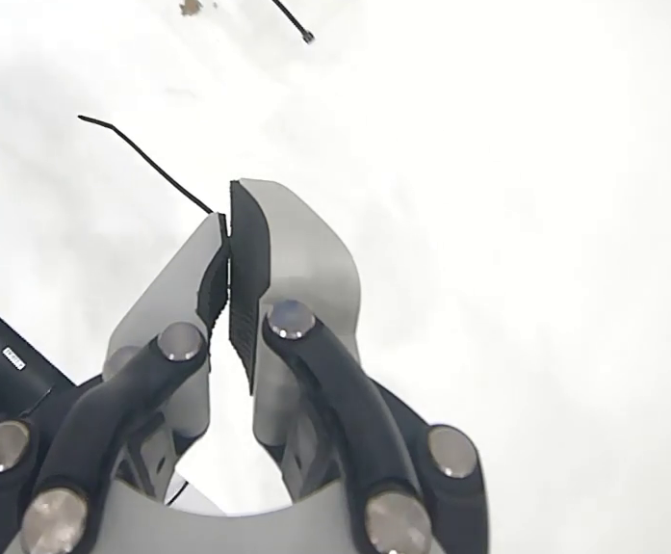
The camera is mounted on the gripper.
The distance from the camera to the surface at (573, 488) is thirty-eight centimetres.
Between the surface at (619, 318) and the surface at (63, 247), the one lying at greater depth is the surface at (619, 318).
The surface at (322, 366) is at a depth of eight centimetres.
The picture puts the surface at (509, 362) at a depth of thirty-four centimetres.
The range from the camera to the surface at (584, 4) is twenty-six centimetres.
The surface at (479, 353) sits thirty-three centimetres from the camera.
